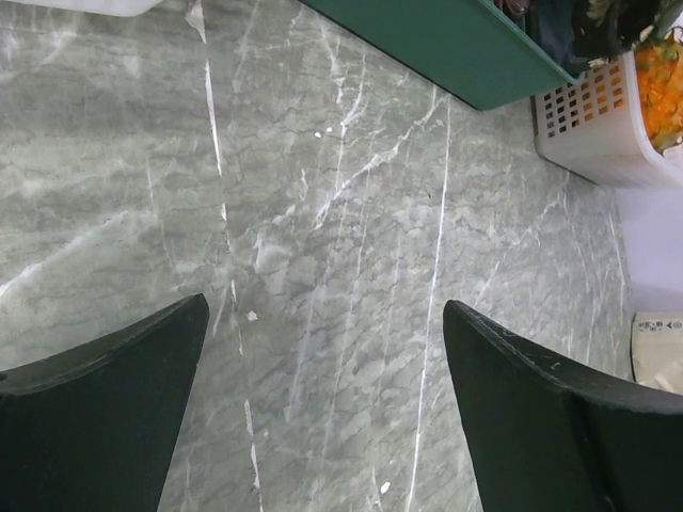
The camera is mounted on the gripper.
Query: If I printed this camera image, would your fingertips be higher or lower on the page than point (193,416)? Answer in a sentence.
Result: The fingertips are higher in the camera image.
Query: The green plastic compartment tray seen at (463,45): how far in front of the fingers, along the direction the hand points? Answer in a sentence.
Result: Along the gripper's pointing direction, the green plastic compartment tray seen at (463,45) lies ahead of the fingertips by 219 mm.
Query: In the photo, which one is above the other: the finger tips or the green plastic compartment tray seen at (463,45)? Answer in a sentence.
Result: In the photo, the green plastic compartment tray seen at (463,45) is above the finger tips.
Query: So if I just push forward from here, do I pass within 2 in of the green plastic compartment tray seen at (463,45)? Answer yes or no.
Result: No
